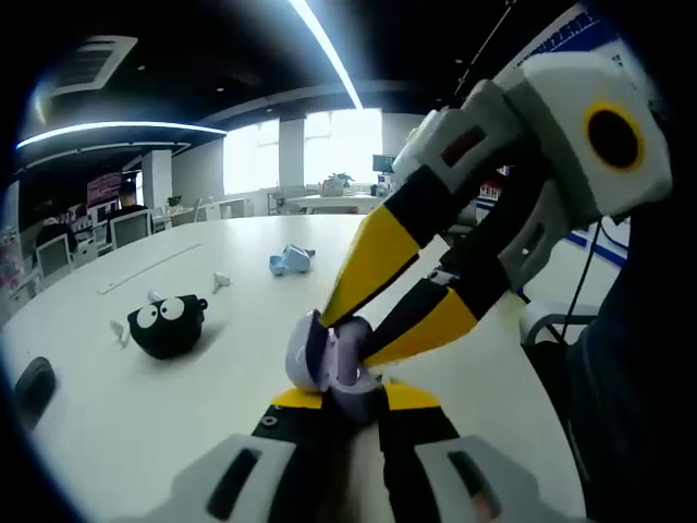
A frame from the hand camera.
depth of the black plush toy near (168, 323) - 5 inches
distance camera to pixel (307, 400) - 3 inches
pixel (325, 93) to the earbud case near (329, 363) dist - 183 inches
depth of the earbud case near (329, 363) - 4 inches
